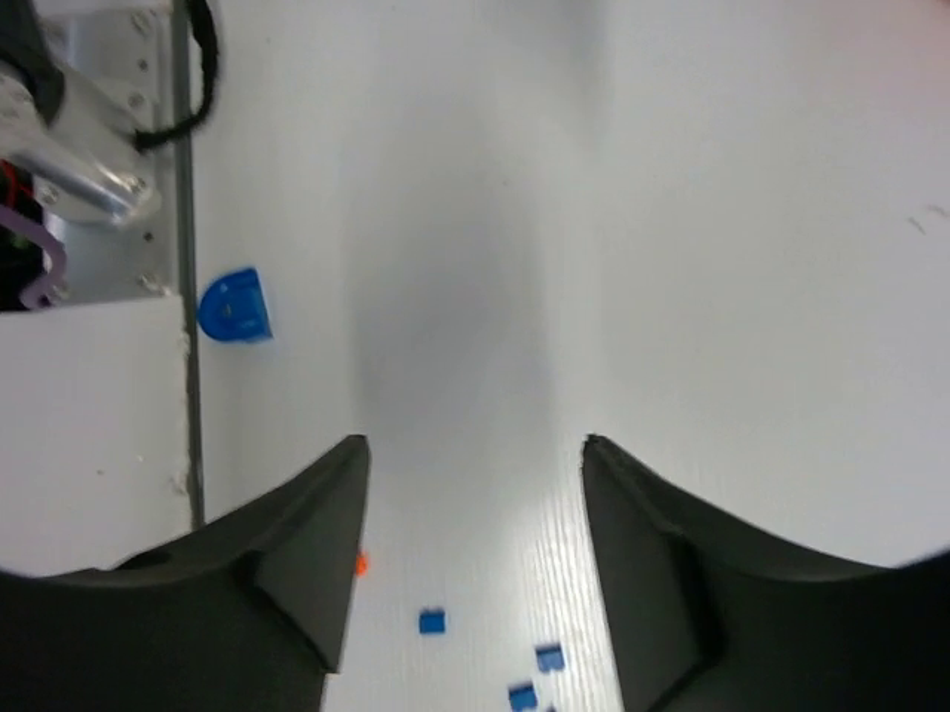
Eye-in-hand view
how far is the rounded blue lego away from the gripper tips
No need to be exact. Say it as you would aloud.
two hundred seventy-two millimetres
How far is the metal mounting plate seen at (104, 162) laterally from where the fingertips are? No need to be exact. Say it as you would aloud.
two hundred twenty-four millimetres to the left
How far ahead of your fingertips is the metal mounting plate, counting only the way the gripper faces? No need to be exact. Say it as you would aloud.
two hundred forty millimetres
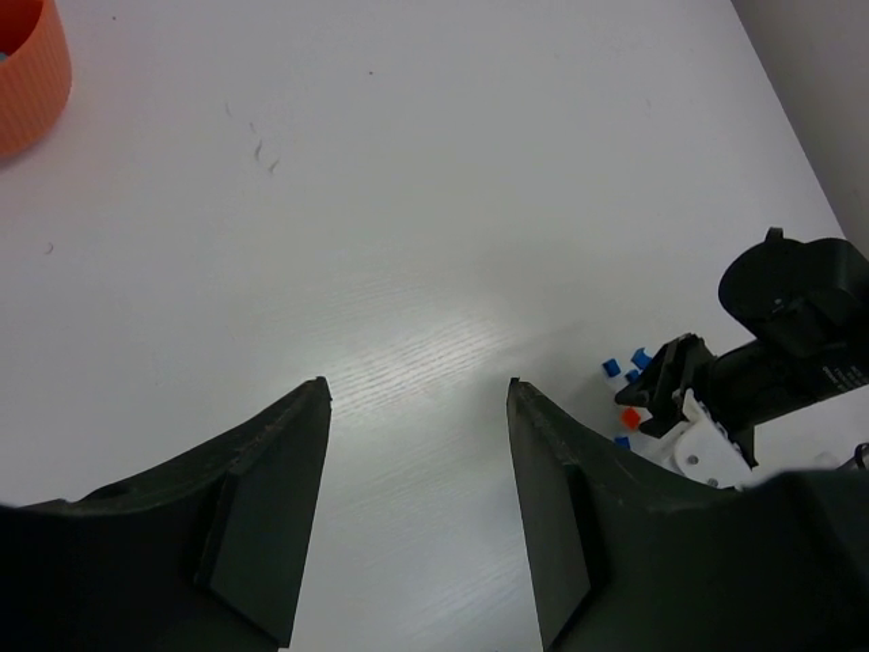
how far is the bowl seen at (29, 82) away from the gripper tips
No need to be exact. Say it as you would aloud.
three hundred twenty-two millimetres
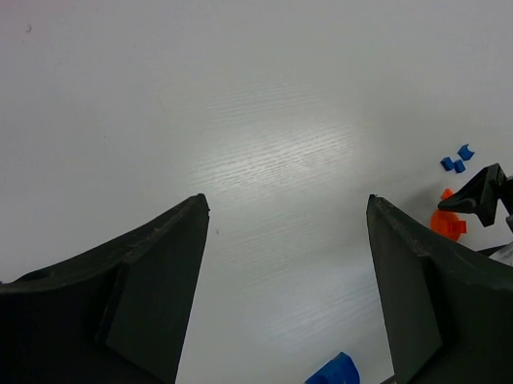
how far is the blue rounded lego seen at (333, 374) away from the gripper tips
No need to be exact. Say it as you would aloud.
three hundred four millimetres
